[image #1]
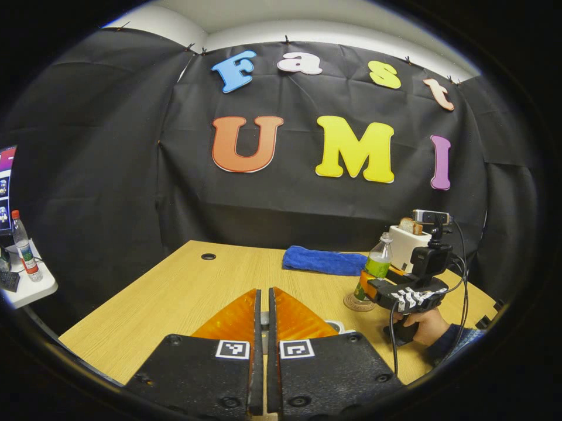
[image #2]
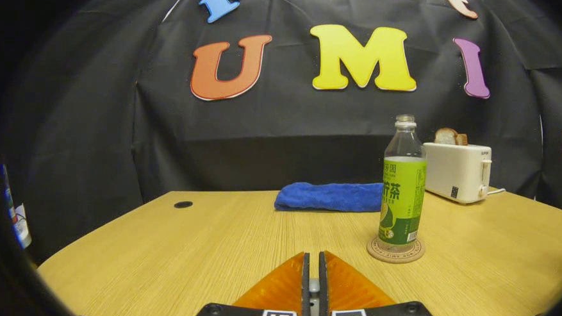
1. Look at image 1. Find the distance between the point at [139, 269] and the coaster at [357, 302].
Approx. 33.7 inches.
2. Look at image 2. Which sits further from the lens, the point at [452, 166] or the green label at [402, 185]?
The point at [452, 166].
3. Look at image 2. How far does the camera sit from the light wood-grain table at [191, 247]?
Approx. 10.6 inches.
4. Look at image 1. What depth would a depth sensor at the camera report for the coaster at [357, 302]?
Approx. 14.5 inches.
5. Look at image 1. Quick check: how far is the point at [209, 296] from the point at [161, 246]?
Approx. 21.1 inches.
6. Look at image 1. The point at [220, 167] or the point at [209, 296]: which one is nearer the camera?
The point at [209, 296].
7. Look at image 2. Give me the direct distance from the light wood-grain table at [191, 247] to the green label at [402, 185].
Approx. 12.4 inches.
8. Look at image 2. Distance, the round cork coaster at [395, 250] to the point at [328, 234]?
Approx. 4.5 inches.
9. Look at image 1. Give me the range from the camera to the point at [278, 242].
Approx. 28.1 inches.
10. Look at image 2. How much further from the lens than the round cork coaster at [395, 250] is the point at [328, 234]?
Approx. 3.5 inches.
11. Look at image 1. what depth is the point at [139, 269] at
Approx. 24.6 inches.
